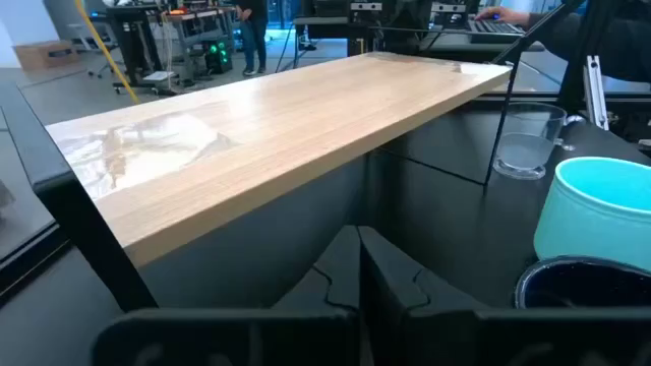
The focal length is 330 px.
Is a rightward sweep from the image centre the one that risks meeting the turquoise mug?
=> yes
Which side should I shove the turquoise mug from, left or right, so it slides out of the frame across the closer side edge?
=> left
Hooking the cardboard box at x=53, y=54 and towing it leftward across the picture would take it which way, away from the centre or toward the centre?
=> away from the centre
